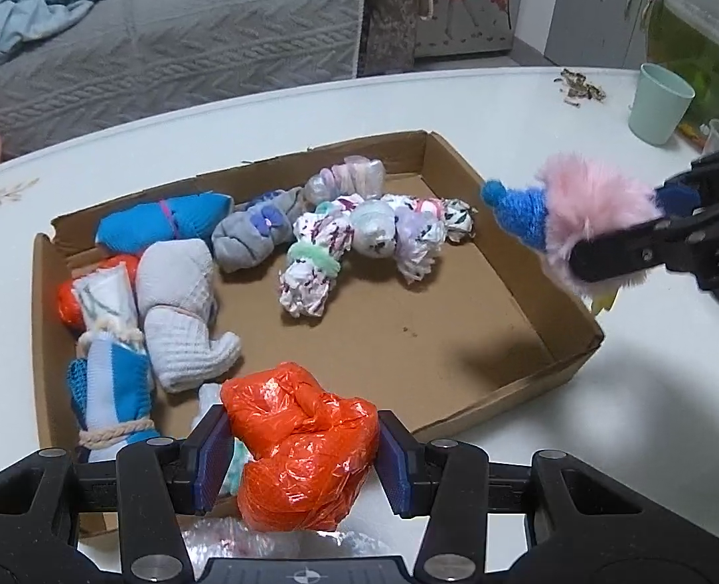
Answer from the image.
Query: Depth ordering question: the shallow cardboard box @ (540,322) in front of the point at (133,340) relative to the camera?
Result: No.
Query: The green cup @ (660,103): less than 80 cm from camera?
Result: Yes.
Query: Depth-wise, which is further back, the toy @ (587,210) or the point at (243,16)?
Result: The point at (243,16).
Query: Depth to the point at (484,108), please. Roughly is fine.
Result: 50 cm.
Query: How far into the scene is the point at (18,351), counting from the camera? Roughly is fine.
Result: 28 cm.
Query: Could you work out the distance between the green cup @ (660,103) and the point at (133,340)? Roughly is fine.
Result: 56 cm.
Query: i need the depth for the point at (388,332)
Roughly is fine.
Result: 31 cm.
